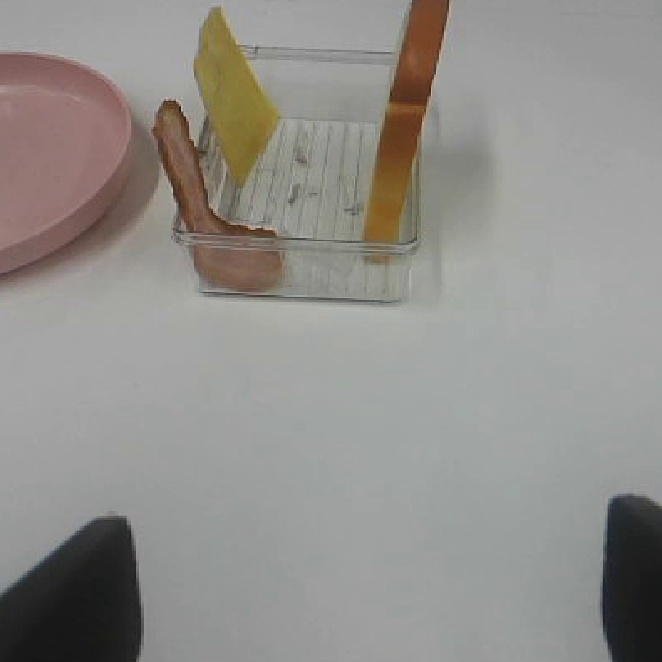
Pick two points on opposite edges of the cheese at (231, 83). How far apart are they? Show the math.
Physical size ≈ 8.9 cm
Endpoints: (207, 19), (259, 155)
Apparent size = √((259 − 207)² + (155 − 19)²) = 146 px
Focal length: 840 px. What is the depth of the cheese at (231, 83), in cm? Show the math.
Depth = focal length × physical size ÷ apparent size = 840 × 8.9 ÷ 146 = 51.2 cm
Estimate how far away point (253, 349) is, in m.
0.45
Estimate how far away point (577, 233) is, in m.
0.51
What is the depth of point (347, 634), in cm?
35.4
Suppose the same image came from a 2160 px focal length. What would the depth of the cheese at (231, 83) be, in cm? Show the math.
Depth = focal length × physical size ÷ apparent size = 2160 × 8.9 ÷ 146 = 131.7 cm
